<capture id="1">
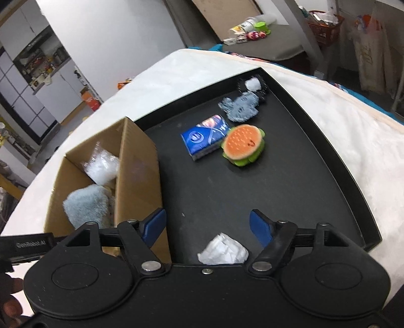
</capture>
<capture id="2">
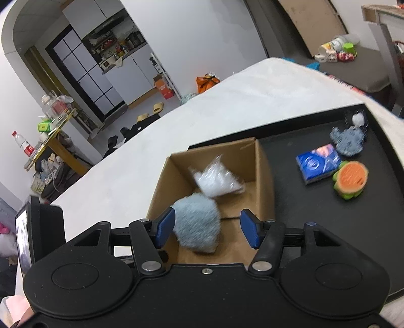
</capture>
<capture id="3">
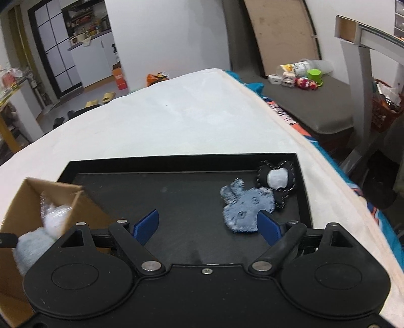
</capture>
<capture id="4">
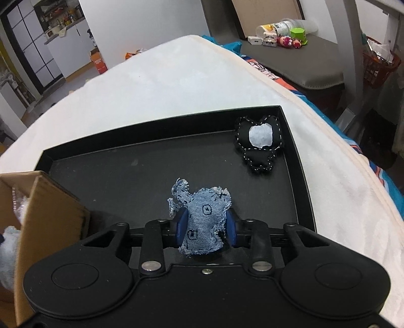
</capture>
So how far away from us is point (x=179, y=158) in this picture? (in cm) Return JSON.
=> {"answer_cm": 20.7}
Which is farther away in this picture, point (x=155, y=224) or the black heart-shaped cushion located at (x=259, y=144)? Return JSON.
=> {"answer": "black heart-shaped cushion located at (x=259, y=144)"}
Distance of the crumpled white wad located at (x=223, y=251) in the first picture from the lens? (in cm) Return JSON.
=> {"answer_cm": 16.5}
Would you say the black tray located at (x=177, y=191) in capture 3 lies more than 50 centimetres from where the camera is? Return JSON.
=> {"answer": false}
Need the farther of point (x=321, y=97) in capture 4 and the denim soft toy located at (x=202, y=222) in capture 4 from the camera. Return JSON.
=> {"answer": "point (x=321, y=97) in capture 4"}
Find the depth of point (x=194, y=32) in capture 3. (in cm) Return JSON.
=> {"answer_cm": 113.3}
